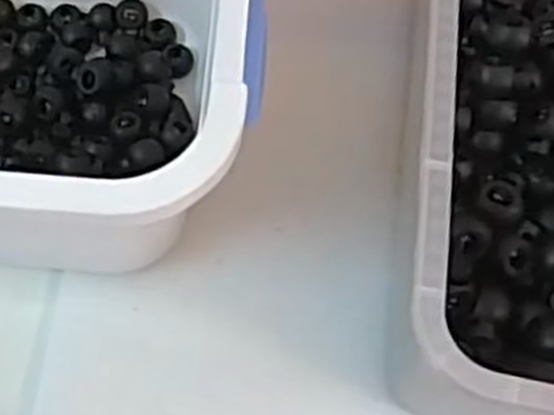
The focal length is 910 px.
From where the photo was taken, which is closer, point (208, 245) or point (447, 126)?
point (447, 126)

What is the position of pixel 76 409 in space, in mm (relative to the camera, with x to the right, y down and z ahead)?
(-89, 90, 403)

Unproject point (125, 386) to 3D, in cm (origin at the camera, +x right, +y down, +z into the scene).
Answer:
(-6.9, 8.1, 41.0)

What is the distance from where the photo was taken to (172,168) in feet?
1.062

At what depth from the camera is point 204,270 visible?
43.3cm

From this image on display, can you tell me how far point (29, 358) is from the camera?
16.19 inches

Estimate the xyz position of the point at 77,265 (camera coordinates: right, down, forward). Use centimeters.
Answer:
(-9.3, 2.7, 42.0)

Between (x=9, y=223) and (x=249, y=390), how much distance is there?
5.26 inches

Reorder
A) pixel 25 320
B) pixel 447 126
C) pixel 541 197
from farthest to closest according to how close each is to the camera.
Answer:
pixel 25 320 > pixel 541 197 > pixel 447 126

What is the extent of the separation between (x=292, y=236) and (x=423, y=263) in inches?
5.76

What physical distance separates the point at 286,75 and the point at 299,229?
0.254 ft

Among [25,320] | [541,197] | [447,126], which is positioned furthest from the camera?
[25,320]

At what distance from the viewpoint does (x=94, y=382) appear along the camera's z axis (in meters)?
0.408

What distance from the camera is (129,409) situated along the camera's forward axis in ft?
1.332

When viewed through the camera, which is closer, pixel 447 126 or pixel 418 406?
pixel 447 126

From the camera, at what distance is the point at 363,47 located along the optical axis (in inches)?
17.75

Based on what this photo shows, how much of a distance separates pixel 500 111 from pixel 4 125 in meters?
0.225

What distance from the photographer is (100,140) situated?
427mm

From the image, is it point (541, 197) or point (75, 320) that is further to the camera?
point (75, 320)

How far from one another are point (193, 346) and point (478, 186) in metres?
0.148

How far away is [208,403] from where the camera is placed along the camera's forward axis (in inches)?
16.18

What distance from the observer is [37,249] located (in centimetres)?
41.9

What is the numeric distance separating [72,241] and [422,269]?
0.597ft
